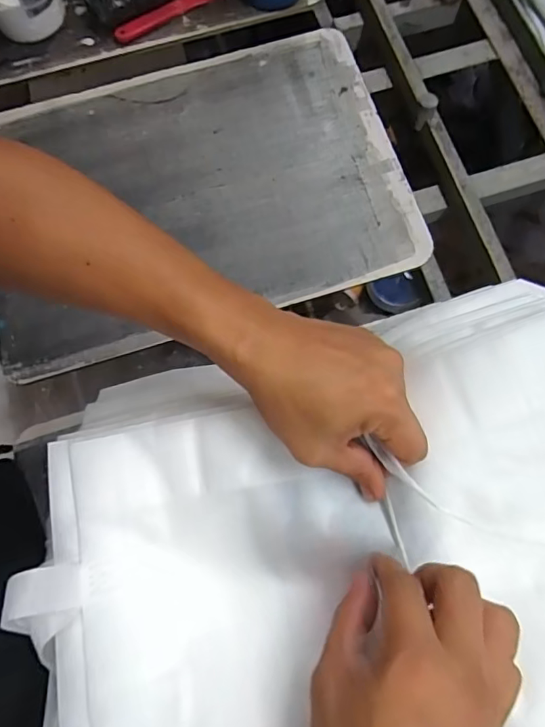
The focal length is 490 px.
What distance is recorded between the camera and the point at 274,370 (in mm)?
278

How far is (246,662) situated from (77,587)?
0.117 m

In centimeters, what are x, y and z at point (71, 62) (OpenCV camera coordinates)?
(-29.7, -44.6, 69.7)

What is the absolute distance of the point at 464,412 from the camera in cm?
29.7

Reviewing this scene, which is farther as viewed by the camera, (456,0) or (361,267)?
(456,0)

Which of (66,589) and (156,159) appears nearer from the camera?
(66,589)

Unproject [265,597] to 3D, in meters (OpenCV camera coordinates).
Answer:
(-0.004, 0.150, 0.338)

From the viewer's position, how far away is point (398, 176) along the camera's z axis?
0.631 meters

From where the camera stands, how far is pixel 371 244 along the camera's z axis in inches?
24.30

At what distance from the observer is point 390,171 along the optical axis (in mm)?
634

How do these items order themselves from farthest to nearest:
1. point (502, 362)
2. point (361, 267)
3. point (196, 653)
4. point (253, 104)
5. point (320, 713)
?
point (253, 104) > point (361, 267) > point (196, 653) > point (502, 362) > point (320, 713)

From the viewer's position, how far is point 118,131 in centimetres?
67.9

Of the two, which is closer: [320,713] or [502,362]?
[320,713]

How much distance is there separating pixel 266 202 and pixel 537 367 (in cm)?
45.2

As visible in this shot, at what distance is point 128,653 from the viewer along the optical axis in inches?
12.99

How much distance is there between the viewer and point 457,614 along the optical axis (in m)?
0.250

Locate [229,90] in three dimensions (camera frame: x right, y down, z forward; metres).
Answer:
(-0.062, -0.401, 0.683)

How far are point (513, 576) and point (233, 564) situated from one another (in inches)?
6.93

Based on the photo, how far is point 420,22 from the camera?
739 mm

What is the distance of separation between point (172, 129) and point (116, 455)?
503 millimetres

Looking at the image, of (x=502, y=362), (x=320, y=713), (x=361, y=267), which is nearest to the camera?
(x=320, y=713)

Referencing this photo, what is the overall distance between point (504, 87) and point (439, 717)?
1.494 m

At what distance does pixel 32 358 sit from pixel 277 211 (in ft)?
1.176
